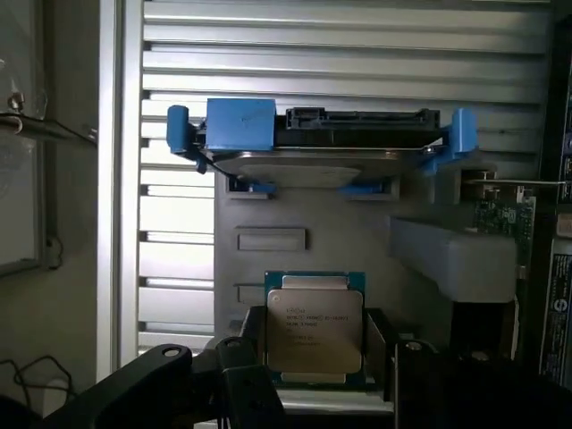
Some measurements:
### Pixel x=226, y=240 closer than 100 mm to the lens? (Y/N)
N

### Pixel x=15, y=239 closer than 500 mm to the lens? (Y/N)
N

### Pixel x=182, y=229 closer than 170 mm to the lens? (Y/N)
N

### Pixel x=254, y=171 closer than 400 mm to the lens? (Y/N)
Y

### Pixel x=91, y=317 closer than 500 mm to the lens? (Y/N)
N

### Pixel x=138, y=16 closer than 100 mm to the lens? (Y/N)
N

